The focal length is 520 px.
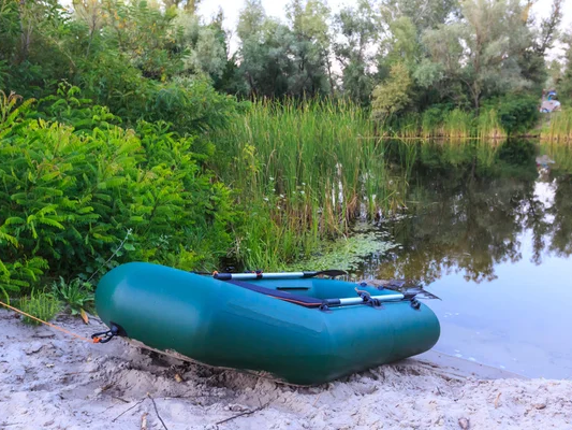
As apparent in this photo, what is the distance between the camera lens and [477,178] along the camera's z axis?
12161 millimetres

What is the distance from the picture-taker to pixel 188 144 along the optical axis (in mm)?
4653

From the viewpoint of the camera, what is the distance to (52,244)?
3.00 metres

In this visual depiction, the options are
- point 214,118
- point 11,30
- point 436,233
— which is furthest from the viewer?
point 436,233

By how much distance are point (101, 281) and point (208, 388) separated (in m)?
0.71

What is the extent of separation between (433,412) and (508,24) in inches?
1189

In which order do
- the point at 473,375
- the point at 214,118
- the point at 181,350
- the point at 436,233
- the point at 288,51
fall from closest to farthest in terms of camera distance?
1. the point at 181,350
2. the point at 473,375
3. the point at 214,118
4. the point at 436,233
5. the point at 288,51

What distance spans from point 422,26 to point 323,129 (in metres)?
34.7

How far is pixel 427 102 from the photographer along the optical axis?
1128 inches

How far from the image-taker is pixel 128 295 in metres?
2.26

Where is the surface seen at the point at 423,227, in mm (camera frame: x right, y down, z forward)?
(1898, 170, 7156)

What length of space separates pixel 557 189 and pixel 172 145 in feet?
29.2

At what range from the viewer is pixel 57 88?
16.1ft

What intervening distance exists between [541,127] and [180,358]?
27.9 metres

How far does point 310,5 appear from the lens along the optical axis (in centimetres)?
2815

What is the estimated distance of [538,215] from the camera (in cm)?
813

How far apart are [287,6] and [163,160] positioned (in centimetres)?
2716

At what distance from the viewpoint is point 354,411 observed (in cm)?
220

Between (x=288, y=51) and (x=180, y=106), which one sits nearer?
(x=180, y=106)

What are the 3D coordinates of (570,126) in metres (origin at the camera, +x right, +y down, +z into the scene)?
(12.33, -3.84, 22.30)

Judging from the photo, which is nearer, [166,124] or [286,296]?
[286,296]

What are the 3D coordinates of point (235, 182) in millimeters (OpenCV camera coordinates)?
(-554, -361, 5758)

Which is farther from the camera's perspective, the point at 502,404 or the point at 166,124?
the point at 166,124
